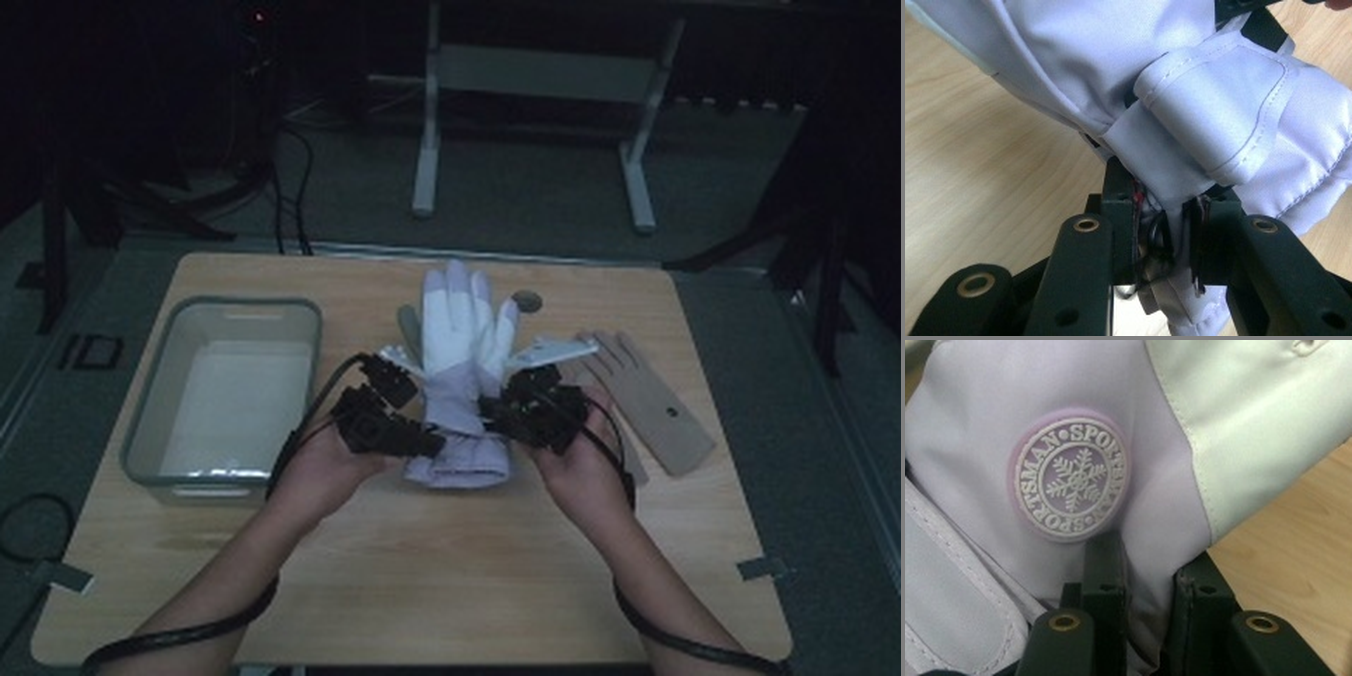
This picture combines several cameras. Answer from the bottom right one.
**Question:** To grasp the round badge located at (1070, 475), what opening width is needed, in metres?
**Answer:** 0.025

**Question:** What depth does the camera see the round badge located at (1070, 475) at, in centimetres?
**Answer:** 8.4

